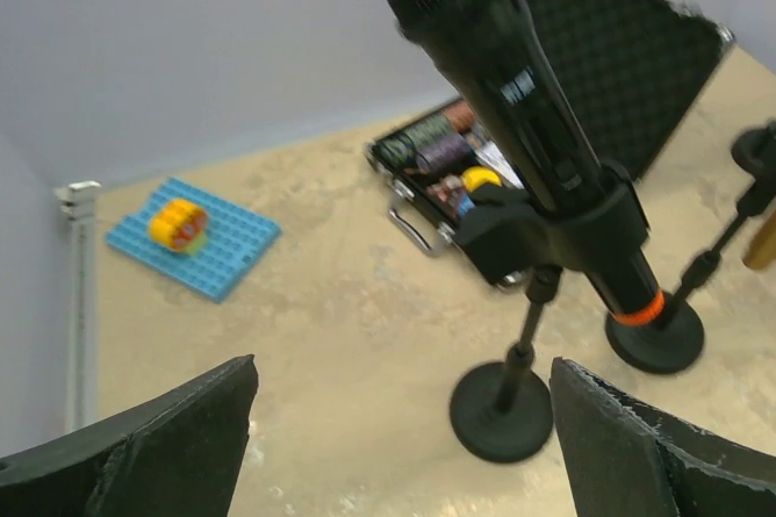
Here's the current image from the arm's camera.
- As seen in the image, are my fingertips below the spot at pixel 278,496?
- No.
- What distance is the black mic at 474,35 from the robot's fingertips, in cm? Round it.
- 13cm from the fingertips.
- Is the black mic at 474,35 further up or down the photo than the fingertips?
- The black mic at 474,35 is further up in the photo.
